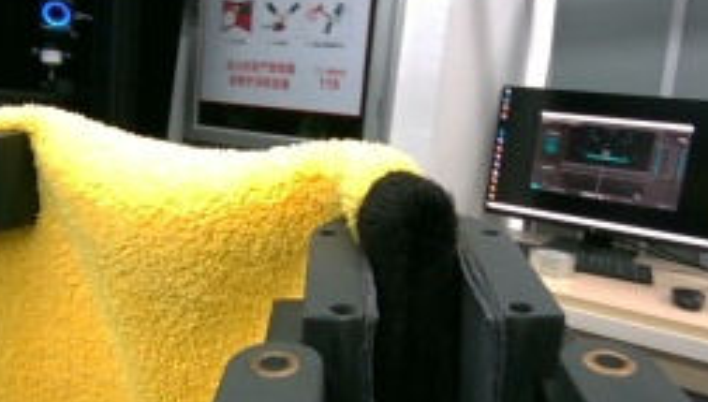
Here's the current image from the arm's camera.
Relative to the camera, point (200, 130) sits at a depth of 170.1 cm.
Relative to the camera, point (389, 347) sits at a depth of 8.6 cm.
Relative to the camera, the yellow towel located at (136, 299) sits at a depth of 13.8 cm.
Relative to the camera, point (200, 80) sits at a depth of 170.1 cm.
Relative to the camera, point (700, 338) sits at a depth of 111.3 cm.
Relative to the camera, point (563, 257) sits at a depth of 138.9 cm.
